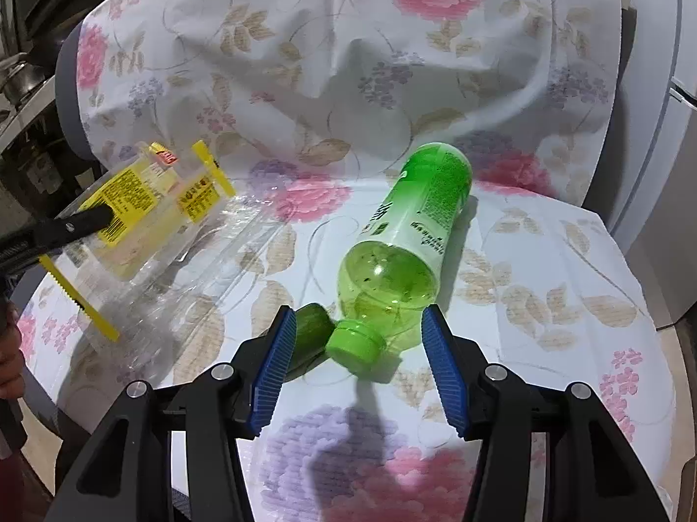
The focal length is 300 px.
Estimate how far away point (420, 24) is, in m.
0.229
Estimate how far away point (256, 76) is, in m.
0.279
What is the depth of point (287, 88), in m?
0.289
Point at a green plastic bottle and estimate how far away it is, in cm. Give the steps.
Location: (388, 278)
Opposite edges: (354, 244), (440, 271)
Apparent size = √((440 − 354)² + (271 − 244)²) = 90 px
True size ≈ 5.6 cm
Depth = focal length × true size / apparent size = 300 × 5.6 / 90 = 18.7 cm
